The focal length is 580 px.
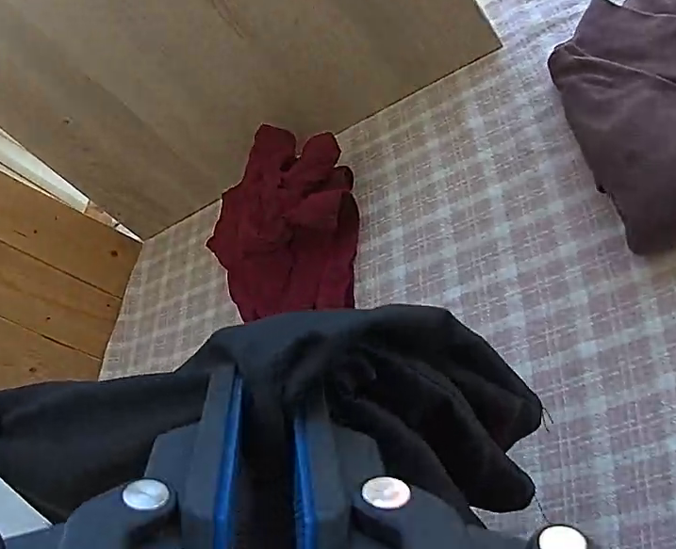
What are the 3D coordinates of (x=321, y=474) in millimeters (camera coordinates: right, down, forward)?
(-2, 30, 84)

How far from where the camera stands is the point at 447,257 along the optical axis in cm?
47.3

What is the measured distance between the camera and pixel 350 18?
1.699ft

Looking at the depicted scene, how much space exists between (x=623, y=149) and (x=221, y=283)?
448 millimetres

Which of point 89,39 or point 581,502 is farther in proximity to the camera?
point 89,39

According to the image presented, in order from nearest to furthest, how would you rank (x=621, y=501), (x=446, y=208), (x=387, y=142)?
(x=621, y=501) < (x=446, y=208) < (x=387, y=142)

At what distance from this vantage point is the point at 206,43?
0.55m

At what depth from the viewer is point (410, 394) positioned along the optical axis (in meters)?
0.13

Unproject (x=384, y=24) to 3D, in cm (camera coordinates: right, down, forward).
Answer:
(4.9, -23.8, 52.1)

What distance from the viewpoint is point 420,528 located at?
0.07 metres

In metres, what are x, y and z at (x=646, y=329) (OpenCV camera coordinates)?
(0.203, 0.038, 0.343)

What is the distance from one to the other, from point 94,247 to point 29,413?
55.5 centimetres

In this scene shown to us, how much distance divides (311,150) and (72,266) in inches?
15.11

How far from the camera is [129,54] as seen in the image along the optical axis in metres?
0.56

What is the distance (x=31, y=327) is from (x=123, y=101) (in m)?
0.31

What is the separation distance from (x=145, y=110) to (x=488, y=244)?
40.7 cm

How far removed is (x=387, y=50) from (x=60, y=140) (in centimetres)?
41.3

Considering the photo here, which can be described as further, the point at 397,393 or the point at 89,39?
the point at 89,39

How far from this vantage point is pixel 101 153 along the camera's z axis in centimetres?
67.1

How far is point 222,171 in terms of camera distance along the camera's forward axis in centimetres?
68.7

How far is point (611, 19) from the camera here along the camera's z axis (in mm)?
405

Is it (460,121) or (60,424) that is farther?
(460,121)

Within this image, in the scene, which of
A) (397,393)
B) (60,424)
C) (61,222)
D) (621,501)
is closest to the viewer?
(397,393)
